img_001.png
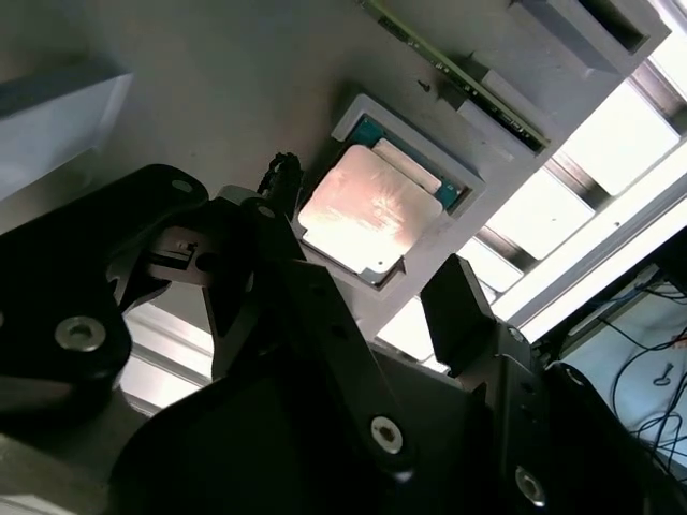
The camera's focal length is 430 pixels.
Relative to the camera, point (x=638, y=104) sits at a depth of 15.7 cm.
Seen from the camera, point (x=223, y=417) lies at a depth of 6.5 cm.
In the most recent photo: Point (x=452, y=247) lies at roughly 18.1 cm from the camera.
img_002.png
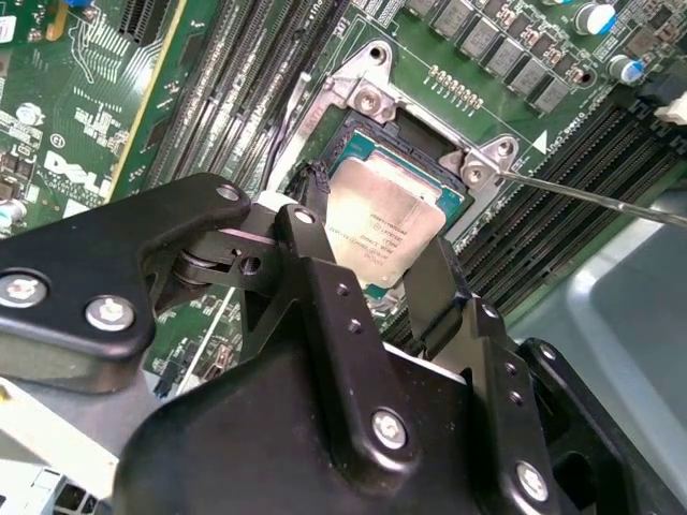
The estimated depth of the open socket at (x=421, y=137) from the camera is 15.0 cm.
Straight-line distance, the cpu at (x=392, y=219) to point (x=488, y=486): 9.8 cm.
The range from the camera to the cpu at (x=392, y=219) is 15.2 cm.
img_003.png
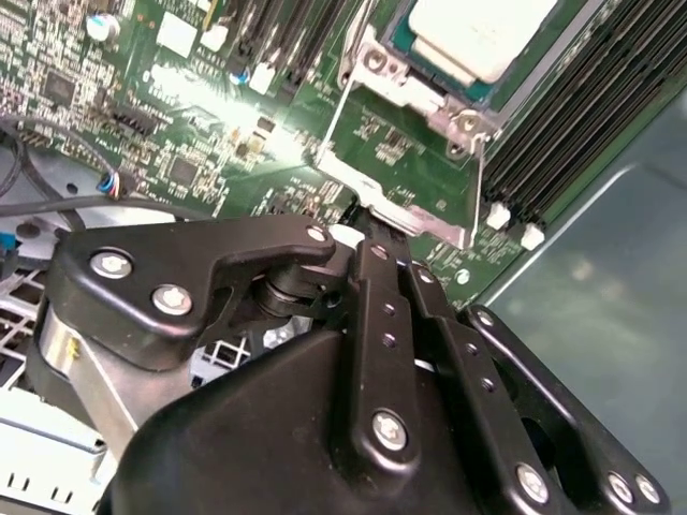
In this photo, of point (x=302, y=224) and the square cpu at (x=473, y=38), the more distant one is the square cpu at (x=473, y=38).
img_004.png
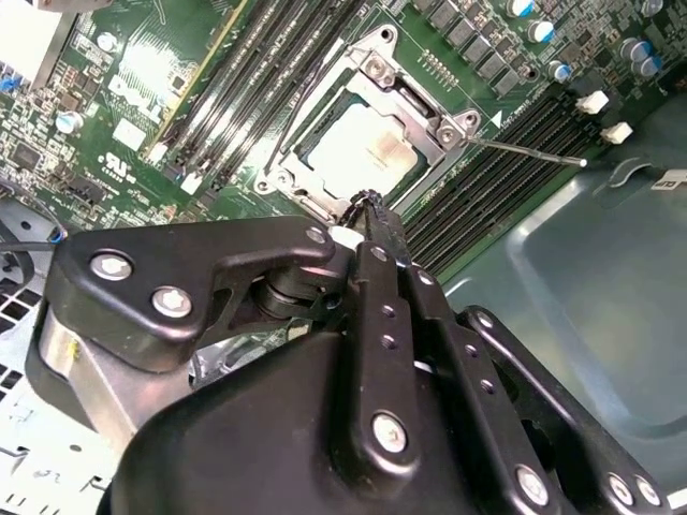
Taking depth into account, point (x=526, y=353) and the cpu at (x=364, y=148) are 12.6 cm apart.
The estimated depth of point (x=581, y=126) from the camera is 19.8 cm.
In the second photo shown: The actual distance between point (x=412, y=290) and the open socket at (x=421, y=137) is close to 5.5 cm.
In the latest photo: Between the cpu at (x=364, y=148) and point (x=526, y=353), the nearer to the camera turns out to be point (x=526, y=353).
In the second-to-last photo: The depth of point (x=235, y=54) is 15.4 cm.
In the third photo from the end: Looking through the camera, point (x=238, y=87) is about 14.2 cm away.
